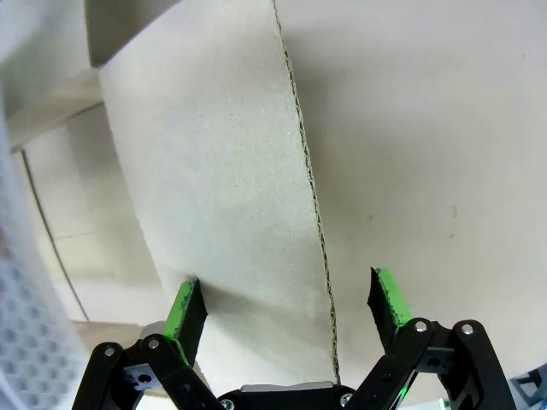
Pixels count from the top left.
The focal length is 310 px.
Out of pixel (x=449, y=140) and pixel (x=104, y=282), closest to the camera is pixel (x=449, y=140).
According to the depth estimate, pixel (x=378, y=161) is 24 cm from the camera.
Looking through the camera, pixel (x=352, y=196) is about 25 cm away.
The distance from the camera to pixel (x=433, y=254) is 26 cm.
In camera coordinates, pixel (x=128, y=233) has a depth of 29 cm.
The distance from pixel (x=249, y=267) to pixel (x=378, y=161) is 16 cm.
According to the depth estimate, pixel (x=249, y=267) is 13 cm from the camera.
